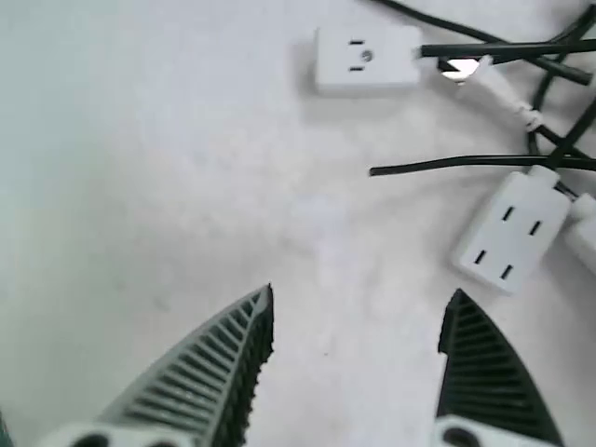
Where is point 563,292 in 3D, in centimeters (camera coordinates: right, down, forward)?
(12.0, 3.1, 19.1)

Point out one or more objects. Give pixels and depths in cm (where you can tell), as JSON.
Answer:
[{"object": "single outlet", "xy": [365, 58], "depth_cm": 19.6}, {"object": "black cord", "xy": [447, 163]}, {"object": "double outlet", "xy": [511, 232], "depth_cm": 18.7}, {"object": "white plug", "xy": [503, 93], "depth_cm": 18.7}]

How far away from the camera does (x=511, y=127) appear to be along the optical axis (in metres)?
0.199

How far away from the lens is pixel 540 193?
18.6 cm

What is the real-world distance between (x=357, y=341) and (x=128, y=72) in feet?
0.638

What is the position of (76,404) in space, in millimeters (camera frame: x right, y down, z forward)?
(-123, 100, 234)

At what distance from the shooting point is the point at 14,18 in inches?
10.21

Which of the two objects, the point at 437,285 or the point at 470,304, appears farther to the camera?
the point at 437,285

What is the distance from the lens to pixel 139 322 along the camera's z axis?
22.9 centimetres

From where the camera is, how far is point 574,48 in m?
0.186

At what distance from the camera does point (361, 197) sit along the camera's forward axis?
21.0 centimetres

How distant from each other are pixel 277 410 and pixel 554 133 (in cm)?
18.5

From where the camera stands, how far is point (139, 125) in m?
0.237

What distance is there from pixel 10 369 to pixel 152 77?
0.187 m

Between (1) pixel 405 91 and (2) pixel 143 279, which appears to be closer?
(1) pixel 405 91

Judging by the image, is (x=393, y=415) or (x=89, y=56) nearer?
(x=393, y=415)

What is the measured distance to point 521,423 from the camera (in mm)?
79

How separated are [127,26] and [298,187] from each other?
0.457ft
